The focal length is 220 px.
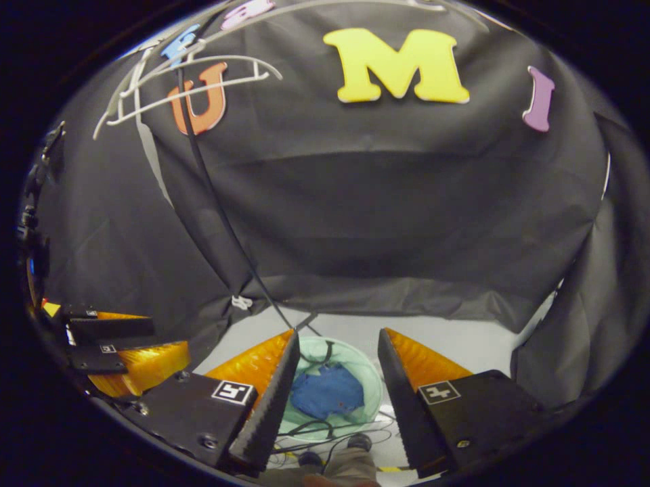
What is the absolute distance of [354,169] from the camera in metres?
0.578

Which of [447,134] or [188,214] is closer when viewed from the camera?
[447,134]

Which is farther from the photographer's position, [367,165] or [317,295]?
[317,295]

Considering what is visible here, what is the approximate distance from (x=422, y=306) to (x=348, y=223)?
537mm

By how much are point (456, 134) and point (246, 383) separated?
2.112 ft

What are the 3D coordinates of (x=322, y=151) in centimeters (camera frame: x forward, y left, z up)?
(56.2, 1.0, 29.4)

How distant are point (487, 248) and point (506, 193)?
0.802 feet

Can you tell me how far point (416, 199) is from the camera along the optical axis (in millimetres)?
589

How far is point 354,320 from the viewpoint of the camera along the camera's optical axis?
95.8 centimetres

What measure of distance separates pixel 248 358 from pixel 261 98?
0.686m

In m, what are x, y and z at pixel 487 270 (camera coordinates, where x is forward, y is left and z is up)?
(0.679, -0.641, -0.120)

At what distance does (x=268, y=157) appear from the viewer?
0.602 metres

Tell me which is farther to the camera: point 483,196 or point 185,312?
point 185,312

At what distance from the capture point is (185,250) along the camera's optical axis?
863mm

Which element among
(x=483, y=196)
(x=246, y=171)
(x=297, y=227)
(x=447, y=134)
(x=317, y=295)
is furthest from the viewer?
(x=317, y=295)

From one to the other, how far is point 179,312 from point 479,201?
5.088ft

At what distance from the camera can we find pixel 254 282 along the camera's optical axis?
1.060m

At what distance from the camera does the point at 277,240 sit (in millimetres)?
830

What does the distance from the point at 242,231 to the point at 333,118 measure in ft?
1.898

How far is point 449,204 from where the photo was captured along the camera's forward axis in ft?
1.855

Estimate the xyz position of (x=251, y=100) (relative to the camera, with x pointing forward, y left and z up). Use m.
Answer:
(0.476, 0.222, 0.472)

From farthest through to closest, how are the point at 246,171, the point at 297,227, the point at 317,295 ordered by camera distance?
the point at 317,295 → the point at 297,227 → the point at 246,171

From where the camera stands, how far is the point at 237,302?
111.4 centimetres
